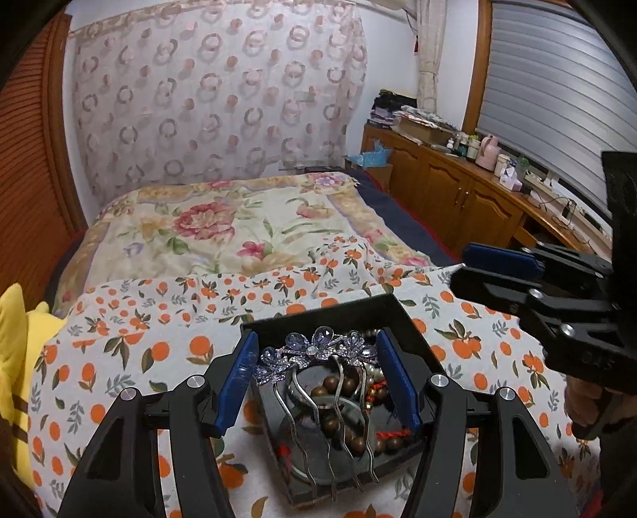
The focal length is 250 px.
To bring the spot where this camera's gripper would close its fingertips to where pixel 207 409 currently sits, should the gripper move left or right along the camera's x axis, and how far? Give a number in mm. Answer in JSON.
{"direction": "left", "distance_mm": 35}

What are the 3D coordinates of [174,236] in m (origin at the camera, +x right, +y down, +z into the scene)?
(-0.520, -0.128, 0.776)

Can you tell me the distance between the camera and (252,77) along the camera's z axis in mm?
1298

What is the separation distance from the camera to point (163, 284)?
0.479 metres

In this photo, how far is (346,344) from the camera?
0.118m

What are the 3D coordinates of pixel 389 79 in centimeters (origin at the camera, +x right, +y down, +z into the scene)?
(63.2, -168.4, 159.6)

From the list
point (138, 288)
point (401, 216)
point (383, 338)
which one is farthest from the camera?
point (401, 216)

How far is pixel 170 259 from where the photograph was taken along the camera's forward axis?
0.681 metres

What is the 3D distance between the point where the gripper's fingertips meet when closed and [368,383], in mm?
84

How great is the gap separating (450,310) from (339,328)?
16.4 cm

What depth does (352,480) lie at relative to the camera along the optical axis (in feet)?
0.408

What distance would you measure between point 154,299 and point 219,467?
0.448m

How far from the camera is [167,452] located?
124 millimetres

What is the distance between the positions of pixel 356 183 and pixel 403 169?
2.099ft

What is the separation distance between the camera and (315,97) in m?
1.552

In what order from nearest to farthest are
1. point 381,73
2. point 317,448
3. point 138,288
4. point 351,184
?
point 317,448, point 138,288, point 351,184, point 381,73

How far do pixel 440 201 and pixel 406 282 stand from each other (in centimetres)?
133.9

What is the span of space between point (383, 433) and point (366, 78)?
7.451 feet

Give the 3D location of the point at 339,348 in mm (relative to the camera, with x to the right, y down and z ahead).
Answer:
(10, 37, 115)

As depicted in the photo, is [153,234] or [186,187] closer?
[153,234]

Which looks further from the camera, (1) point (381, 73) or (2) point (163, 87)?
(1) point (381, 73)

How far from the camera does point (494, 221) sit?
1050 millimetres

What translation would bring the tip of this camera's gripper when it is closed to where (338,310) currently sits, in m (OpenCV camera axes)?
(0.016, -0.004, 0.059)

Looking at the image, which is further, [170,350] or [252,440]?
[170,350]

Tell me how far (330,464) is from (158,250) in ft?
2.690

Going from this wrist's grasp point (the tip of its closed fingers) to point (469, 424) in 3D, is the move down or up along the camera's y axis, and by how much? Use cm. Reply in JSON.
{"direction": "down", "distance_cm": 1.8}

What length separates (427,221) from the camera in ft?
4.985
